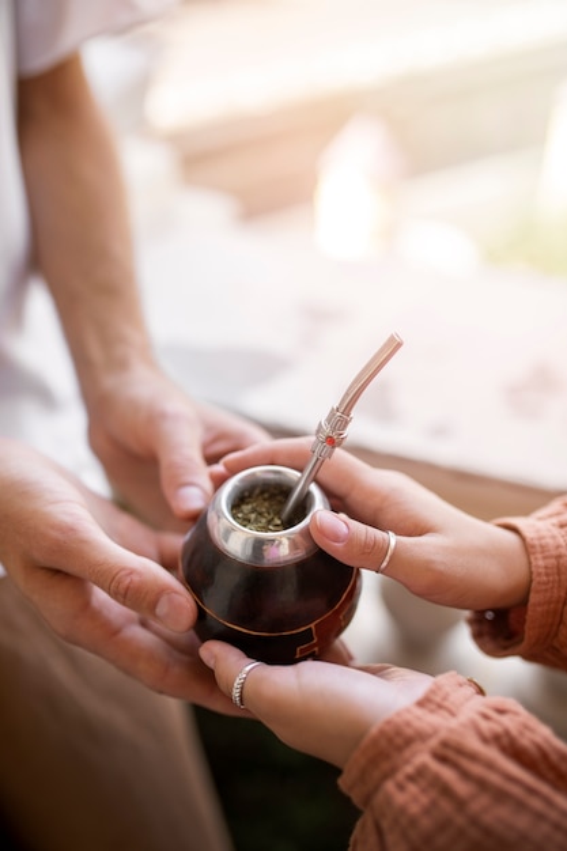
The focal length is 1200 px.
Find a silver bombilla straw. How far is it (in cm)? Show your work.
Location: (337, 423)
Edges: (282, 519), (393, 333)
Apparent size = √((393 - 282)² + (519 - 333)²) = 217 px
Physical size ≈ 11.0 cm
Distance = focal length × physical size / apparent size = 1200 × 11.0 / 217 = 60.8 cm
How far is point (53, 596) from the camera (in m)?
0.67
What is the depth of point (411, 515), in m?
0.66
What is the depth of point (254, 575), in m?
0.60
